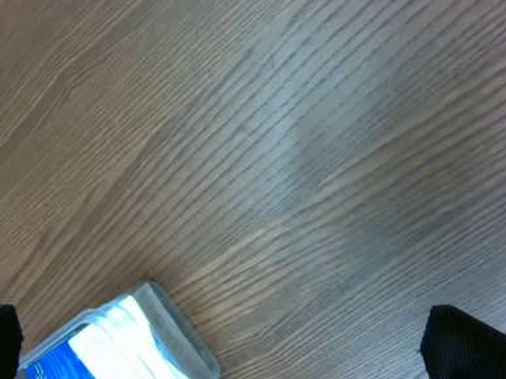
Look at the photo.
If the end effector should aim straight at the container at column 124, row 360, what in-plane move is needed (mm)? Reply in plain English. Move the gripper 79 millimetres left and 223 millimetres down.
Report the distance the container lies ahead of the fingertips along the gripper's heading. Use mm. Reply in plain English. It's 189 millimetres.
